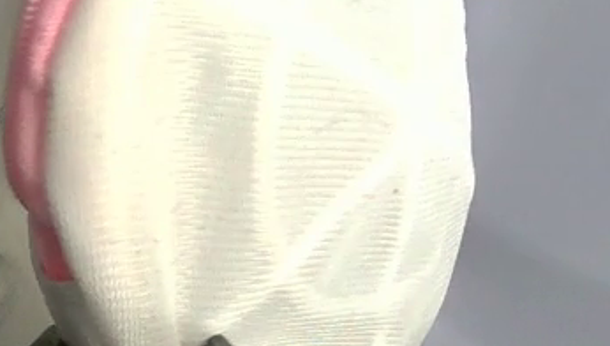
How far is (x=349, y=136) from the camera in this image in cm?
15.8

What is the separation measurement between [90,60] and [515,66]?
25.25 inches

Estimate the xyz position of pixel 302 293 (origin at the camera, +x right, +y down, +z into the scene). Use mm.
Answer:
(-1, 24, 154)

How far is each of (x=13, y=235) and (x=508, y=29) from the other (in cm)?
63.4

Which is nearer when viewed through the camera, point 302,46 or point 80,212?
point 80,212

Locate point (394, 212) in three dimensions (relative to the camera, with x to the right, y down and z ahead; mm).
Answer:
(19, 9, 177)

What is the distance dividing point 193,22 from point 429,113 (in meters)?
0.080

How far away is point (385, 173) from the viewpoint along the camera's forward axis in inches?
6.74

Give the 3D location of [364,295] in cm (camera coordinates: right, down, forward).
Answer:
(1.3, 2.7, 17.4)

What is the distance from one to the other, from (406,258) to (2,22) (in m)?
0.111

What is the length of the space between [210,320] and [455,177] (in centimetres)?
9.3

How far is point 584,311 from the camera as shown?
700 millimetres

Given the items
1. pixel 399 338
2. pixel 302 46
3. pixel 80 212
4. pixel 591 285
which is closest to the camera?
pixel 80 212

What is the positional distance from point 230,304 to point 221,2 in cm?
5.2

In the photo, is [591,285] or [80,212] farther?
[591,285]

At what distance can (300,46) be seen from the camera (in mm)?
141

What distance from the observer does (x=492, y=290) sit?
0.735 meters

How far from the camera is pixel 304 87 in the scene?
5.67 inches

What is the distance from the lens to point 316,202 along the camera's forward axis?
152 millimetres

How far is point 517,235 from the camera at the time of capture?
0.719 m

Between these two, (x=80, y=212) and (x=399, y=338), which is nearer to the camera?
(x=80, y=212)

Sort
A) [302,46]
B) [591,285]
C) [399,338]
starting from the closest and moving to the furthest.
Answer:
1. [302,46]
2. [399,338]
3. [591,285]

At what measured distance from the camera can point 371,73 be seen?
0.162 meters
